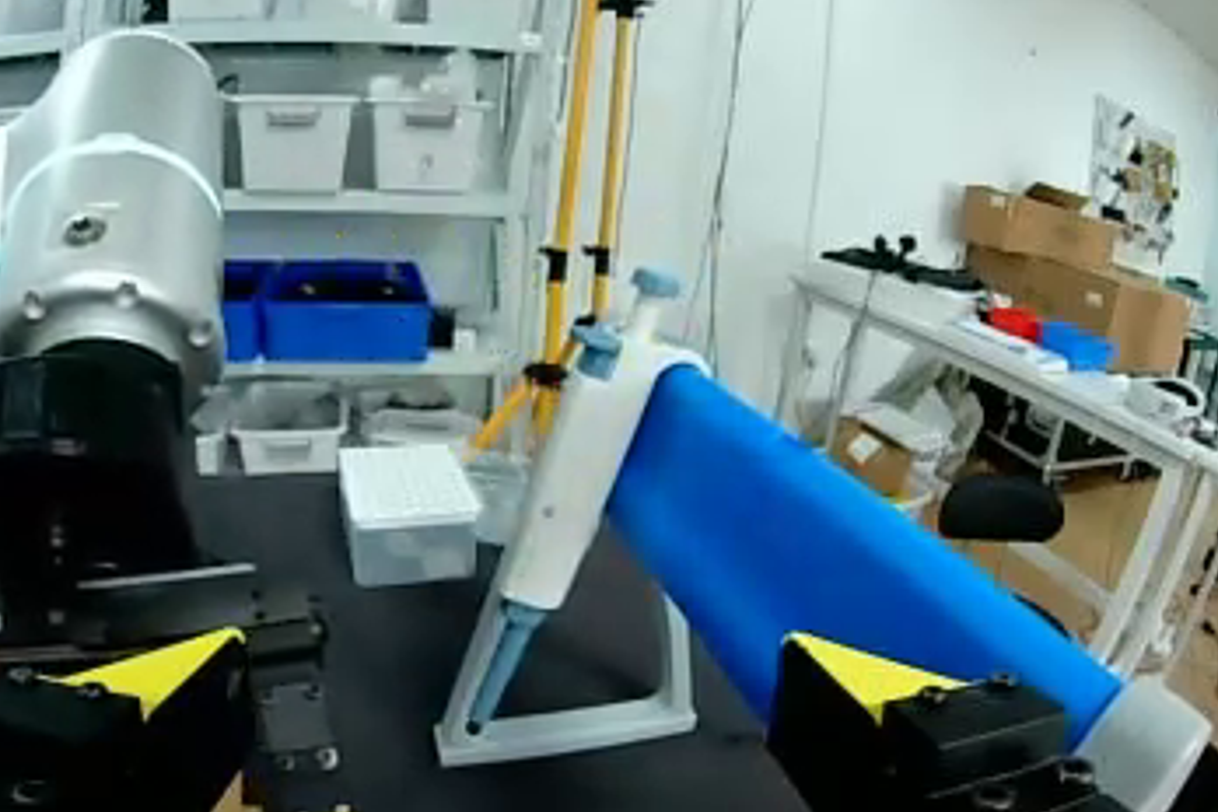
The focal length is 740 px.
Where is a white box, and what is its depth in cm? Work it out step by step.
Location: (407, 495)
Opposite edges: (345, 518), (481, 513)
Span in pixels = sqrt((481 - 345)^2 + (518 - 513)^2) = 136 px
True span ≈ 10.8 cm
Distance = focal length * true span / span in pixels = 740 * 10.8 / 136 = 58.8 cm
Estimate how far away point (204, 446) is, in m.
1.861
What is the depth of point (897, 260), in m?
2.075
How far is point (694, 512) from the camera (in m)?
0.242
